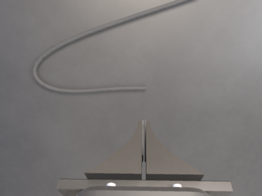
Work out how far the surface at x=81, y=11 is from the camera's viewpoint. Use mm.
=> I'd estimate 270 millimeters.
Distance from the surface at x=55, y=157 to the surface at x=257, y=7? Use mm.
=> Best guess: 382 millimeters.
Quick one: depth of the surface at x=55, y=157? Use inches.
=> Around 12.7 inches.
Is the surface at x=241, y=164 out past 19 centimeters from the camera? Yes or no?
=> yes
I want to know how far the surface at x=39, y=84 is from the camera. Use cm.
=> 28.8 centimeters from the camera.
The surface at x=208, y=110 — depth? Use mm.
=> Close to 314 millimeters.
